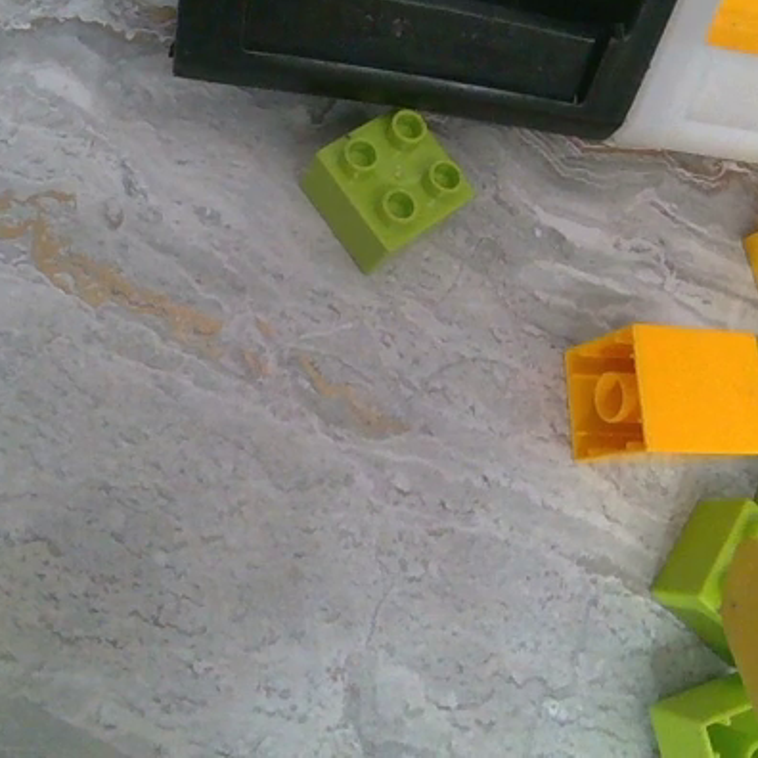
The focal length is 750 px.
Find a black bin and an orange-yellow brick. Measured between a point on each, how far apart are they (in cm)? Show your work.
Black bin: at (540, 39), depth ≈ 18.9 cm
Orange-yellow brick: at (659, 389), depth ≈ 18.3 cm
Gap across the image ≈ 9.2 cm
Depth gap = 18.9 - 18.3 = 0.6 cm
Straight-line distance = √(gap across the image² + depth gap²) = √(9.2² + 0.6²) = 9.2 cm
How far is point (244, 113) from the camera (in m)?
0.207
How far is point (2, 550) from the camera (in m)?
0.161
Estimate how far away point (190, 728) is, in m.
0.162
